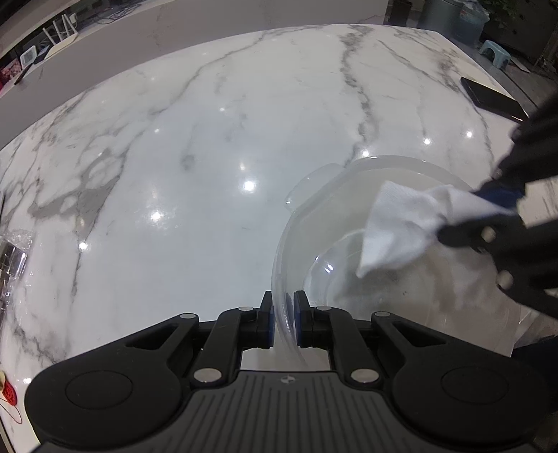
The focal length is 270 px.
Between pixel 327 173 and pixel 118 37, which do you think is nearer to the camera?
pixel 327 173

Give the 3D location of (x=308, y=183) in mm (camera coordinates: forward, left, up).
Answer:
(247, -27, 40)

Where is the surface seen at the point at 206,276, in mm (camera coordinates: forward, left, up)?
(209, 59, -40)

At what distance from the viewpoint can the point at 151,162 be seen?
26.0cm

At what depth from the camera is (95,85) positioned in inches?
13.70

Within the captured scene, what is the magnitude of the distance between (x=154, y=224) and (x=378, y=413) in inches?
9.19

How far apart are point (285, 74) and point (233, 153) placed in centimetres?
15.9

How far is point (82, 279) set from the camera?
0.204m

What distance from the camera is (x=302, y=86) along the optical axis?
1.025 ft

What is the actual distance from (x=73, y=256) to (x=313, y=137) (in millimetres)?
282

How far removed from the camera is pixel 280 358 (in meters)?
0.176

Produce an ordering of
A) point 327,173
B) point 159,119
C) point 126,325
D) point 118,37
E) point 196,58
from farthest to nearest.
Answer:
point 118,37, point 196,58, point 159,119, point 327,173, point 126,325

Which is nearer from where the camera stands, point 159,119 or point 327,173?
point 327,173

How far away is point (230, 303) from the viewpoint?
7.86 inches

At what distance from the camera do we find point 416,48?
15.56 inches

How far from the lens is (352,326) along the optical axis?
85 millimetres

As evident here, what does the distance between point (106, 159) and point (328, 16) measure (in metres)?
1.518

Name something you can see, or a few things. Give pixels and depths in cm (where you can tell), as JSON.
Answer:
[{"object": "black phone", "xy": [493, 100], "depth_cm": 32.1}, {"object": "marble table", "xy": [174, 175], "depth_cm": 25.2}, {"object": "clear plastic bowl", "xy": [353, 225]}]
